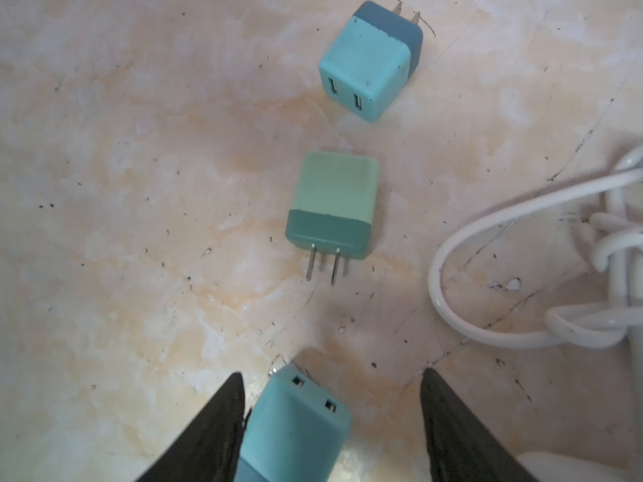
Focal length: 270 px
Question: If this photo were printed on thin paper and held up to a light, would the long white power strip @ (593, 325) look to the left or right of the teal plug @ (368, 64) when seen from the front?
Answer: right

Question: Scanning the photo from the right edge inward, does the teal plug @ (368, 64) show up earlier than the long white power strip @ (593, 325)?
Answer: no

Question: If the image is revealed gradually from the bottom up, which of the long white power strip @ (593, 325) or the teal plug @ (368, 64) appears first?
Answer: the long white power strip

